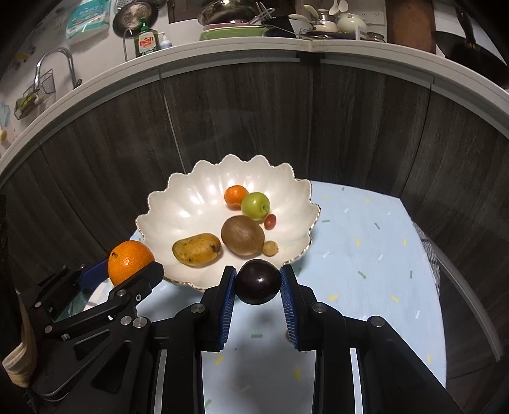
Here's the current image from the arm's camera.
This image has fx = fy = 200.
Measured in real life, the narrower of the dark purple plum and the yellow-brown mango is the dark purple plum.
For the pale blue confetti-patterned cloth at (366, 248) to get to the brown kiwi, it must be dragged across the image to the left.
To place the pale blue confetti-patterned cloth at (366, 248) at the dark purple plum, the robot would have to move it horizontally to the left in the image.
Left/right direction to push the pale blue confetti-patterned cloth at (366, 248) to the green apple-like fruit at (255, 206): left.
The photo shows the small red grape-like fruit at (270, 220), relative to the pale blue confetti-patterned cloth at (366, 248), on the left.
